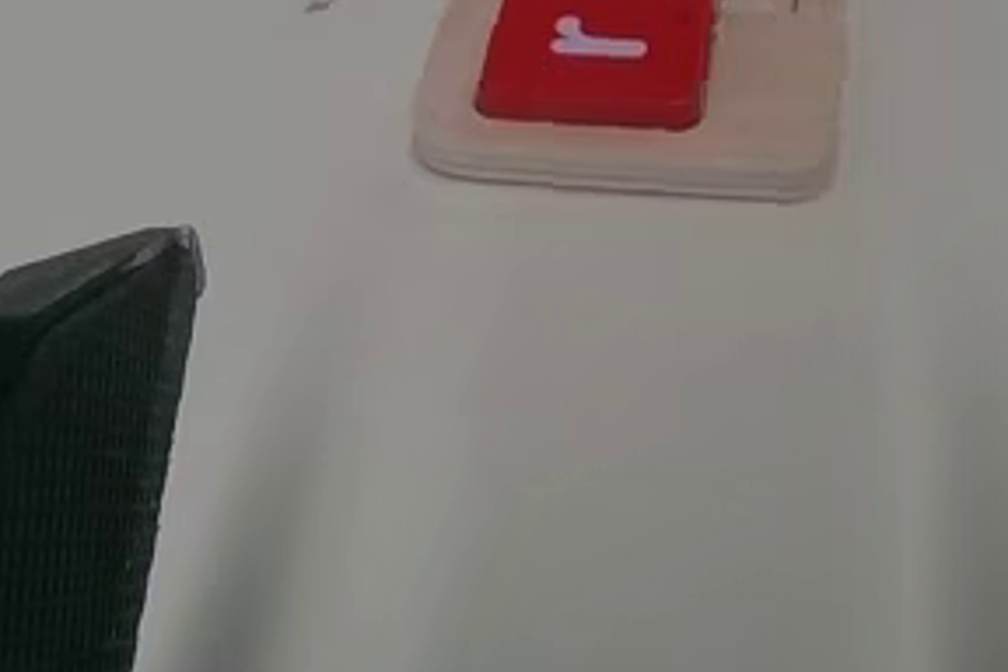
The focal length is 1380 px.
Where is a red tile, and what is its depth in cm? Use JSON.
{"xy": [596, 47], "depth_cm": 19.6}
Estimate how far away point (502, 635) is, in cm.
14.3
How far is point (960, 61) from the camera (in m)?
0.198
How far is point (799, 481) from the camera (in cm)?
15.3
